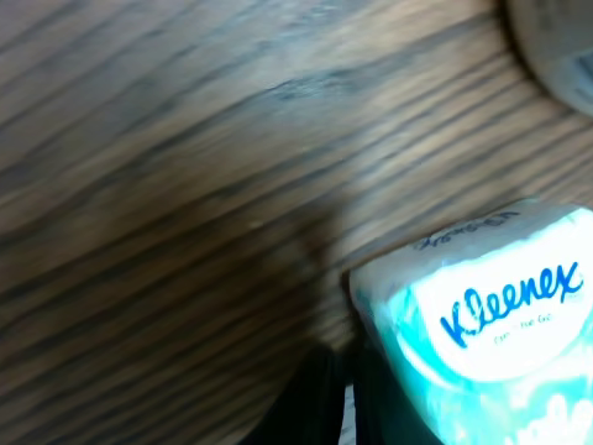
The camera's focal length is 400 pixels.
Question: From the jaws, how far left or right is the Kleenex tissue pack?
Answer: right: 3 cm

